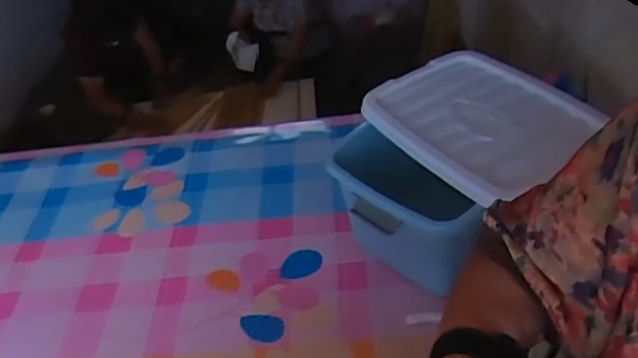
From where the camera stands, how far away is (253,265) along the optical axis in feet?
3.474

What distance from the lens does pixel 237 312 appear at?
1.006 meters

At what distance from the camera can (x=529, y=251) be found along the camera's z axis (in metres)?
0.361

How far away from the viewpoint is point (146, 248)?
1.136m

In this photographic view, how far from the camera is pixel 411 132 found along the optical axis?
2.966 ft

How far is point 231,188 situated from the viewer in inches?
48.14

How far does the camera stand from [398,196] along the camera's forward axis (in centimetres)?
84.1

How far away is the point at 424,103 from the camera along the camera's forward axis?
972mm

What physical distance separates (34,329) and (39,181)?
0.399 m

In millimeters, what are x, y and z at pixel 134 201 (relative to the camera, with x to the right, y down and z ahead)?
(-413, 51, 1218)

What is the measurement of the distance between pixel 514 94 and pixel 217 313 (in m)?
0.662

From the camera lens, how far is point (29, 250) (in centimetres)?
115.4

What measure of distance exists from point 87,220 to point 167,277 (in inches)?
11.17

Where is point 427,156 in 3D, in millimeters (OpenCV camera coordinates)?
(175, -37, 878)

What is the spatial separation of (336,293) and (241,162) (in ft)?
1.378

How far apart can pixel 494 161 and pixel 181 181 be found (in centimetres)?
70.9

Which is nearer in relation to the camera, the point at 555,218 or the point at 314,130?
the point at 555,218

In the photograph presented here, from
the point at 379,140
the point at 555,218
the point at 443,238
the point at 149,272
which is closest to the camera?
the point at 555,218

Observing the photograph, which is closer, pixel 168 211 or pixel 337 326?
pixel 337 326

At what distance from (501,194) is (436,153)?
0.126 m

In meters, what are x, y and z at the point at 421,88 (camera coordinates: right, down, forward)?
(0.189, -0.168, 1.004)

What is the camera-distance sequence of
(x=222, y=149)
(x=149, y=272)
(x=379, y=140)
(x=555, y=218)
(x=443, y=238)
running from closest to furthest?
(x=555, y=218)
(x=443, y=238)
(x=379, y=140)
(x=149, y=272)
(x=222, y=149)

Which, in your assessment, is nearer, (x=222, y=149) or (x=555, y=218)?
(x=555, y=218)
